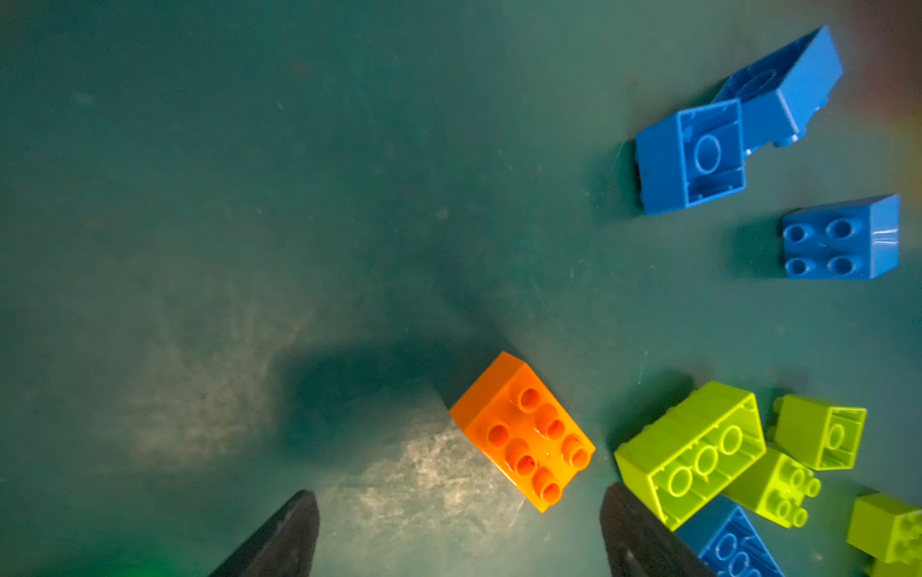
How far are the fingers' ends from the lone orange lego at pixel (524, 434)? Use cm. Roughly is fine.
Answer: 4 cm
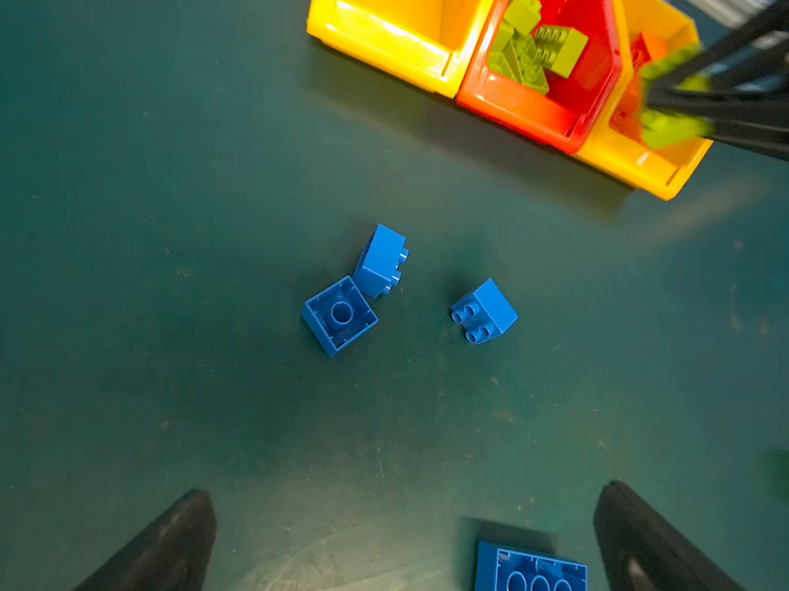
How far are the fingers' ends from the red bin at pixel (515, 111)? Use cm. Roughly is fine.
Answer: 30 cm
